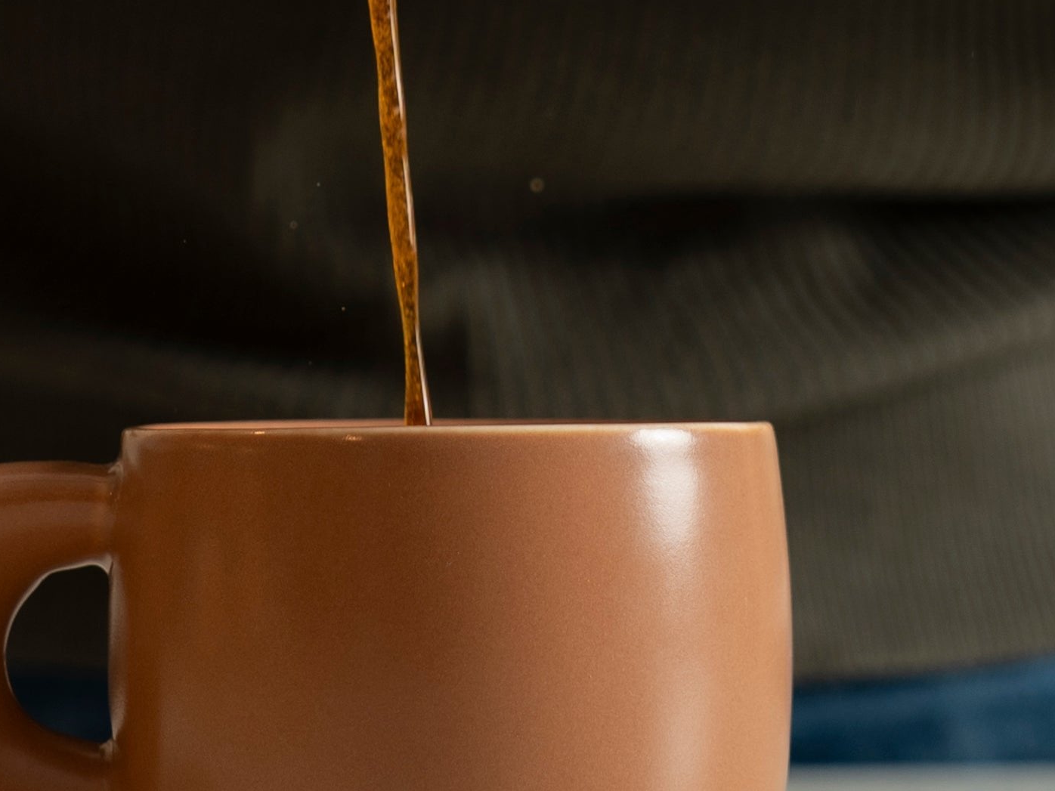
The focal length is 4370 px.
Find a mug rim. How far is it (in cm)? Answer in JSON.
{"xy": [447, 428], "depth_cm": 52.6}
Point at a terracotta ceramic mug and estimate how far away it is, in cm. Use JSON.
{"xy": [363, 682], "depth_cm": 52.4}
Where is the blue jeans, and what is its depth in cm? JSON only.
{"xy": [1001, 711], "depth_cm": 76.7}
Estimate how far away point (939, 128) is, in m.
0.748
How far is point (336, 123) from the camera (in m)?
0.732
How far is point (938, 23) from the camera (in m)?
0.750
